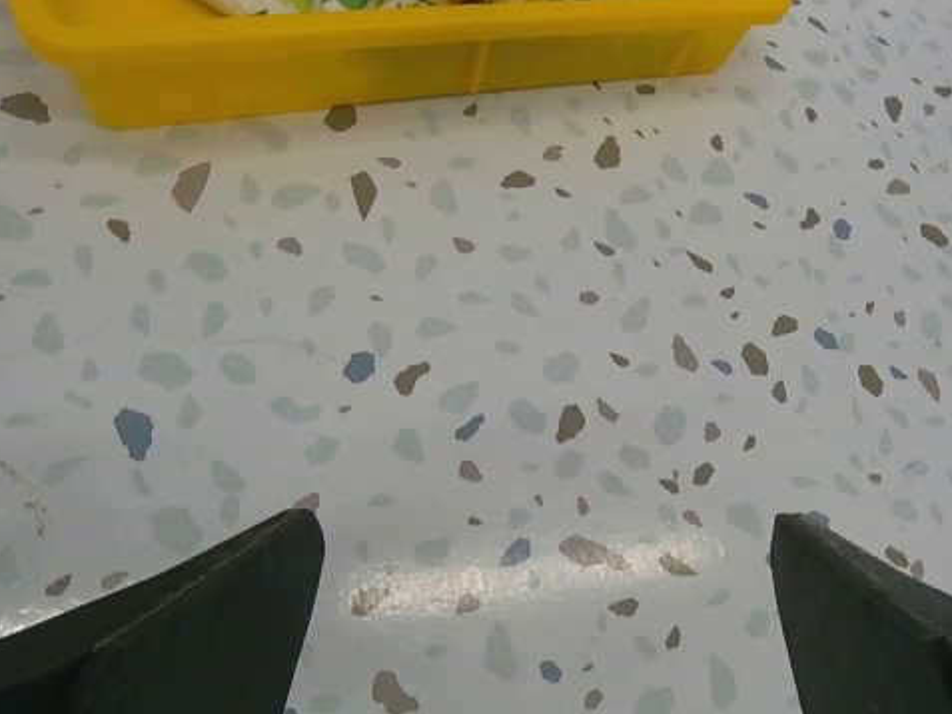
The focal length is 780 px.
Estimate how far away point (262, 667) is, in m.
0.121
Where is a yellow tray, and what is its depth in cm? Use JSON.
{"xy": [156, 58], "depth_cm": 29.8}
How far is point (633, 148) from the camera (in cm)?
43.2
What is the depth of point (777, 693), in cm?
33.6
